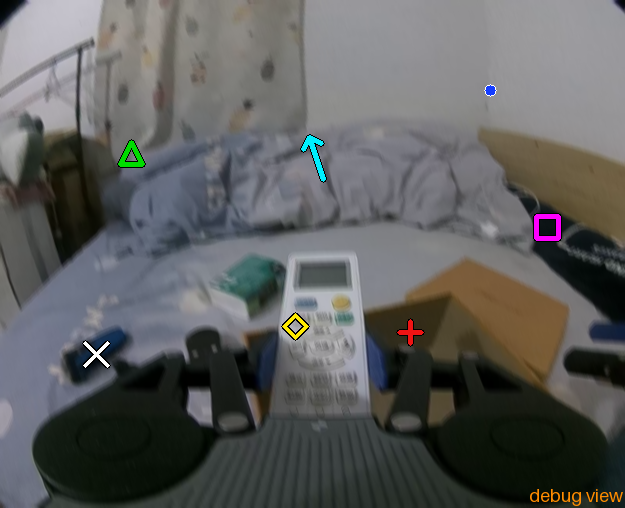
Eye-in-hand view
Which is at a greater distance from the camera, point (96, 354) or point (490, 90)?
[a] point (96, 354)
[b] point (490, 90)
[b]
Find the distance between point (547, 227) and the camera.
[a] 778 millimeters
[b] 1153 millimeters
[a]
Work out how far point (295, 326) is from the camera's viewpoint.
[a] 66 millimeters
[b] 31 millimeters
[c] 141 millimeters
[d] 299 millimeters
[c]
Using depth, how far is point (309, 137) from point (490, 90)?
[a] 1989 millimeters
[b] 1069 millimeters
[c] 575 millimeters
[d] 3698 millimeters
[b]
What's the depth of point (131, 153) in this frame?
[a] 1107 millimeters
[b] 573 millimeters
[a]
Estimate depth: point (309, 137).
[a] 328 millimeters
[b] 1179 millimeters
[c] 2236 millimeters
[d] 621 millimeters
[b]
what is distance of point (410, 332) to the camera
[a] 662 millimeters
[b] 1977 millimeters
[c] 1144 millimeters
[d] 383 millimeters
[d]
